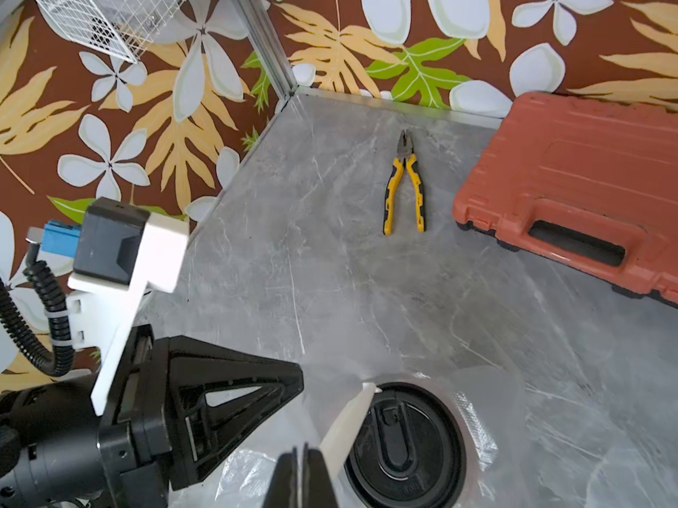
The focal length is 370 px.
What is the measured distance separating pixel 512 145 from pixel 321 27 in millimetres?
373

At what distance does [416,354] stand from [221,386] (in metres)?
0.327

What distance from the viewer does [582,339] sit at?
1.423 ft

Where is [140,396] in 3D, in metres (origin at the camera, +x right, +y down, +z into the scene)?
(-0.095, 0.064, 0.164)

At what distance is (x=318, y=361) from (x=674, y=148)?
1.480 ft

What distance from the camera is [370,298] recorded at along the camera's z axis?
524mm

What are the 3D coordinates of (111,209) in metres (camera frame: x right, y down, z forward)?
(-0.100, -0.018, 0.151)

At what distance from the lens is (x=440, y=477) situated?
0.257 metres

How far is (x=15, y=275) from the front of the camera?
49.3 cm

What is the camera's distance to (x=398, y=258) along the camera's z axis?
1.767 feet

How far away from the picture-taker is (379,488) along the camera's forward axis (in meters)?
0.262

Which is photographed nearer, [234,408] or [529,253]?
[234,408]

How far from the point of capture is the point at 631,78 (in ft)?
1.573

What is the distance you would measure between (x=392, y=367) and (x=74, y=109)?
557 mm

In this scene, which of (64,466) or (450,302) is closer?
(64,466)

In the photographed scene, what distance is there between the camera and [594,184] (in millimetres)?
446

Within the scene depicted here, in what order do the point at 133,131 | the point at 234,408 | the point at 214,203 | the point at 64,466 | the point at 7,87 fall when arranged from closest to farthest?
1. the point at 64,466
2. the point at 234,408
3. the point at 7,87
4. the point at 133,131
5. the point at 214,203

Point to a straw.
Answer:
(348, 419)
